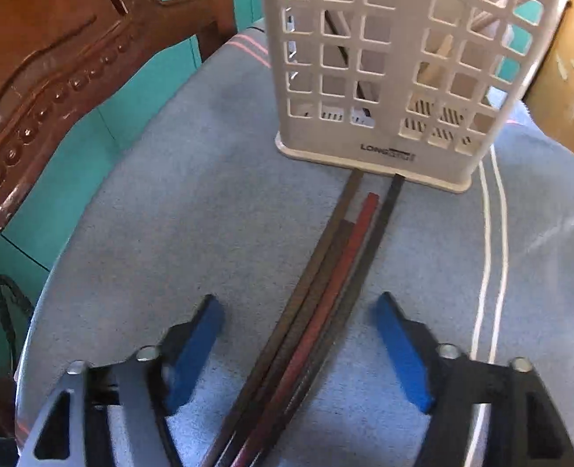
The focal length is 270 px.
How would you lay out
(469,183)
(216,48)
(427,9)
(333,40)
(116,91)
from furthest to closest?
(216,48) → (469,183) → (116,91) → (333,40) → (427,9)

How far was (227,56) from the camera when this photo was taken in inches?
7.55

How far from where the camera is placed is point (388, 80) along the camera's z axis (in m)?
0.111

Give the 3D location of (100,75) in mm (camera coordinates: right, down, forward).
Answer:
(-111, -92, 112)

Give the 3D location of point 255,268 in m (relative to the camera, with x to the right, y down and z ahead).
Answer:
(-0.016, 0.017, 0.135)

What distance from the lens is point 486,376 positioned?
0.196ft

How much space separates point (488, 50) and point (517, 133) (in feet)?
0.479

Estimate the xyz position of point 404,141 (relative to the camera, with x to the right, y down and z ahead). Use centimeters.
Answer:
(6.7, -5.3, 14.1)

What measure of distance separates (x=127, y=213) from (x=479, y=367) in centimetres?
18.9

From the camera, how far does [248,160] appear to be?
17.0 cm

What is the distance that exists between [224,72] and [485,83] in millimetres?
185

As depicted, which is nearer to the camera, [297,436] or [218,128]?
[297,436]

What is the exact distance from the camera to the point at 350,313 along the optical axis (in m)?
0.122

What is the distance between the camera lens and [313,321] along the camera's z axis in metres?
0.120

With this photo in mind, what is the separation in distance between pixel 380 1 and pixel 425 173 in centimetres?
11.0

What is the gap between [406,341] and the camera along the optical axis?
0.082m

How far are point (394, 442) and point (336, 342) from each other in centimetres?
5.8

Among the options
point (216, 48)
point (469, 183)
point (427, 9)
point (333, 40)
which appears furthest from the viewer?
point (216, 48)

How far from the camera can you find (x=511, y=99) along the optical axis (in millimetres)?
90

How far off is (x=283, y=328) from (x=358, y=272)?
45 millimetres

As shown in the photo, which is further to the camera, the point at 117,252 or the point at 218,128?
the point at 218,128

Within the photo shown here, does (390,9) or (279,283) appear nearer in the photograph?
(390,9)

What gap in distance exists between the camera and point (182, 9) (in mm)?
144
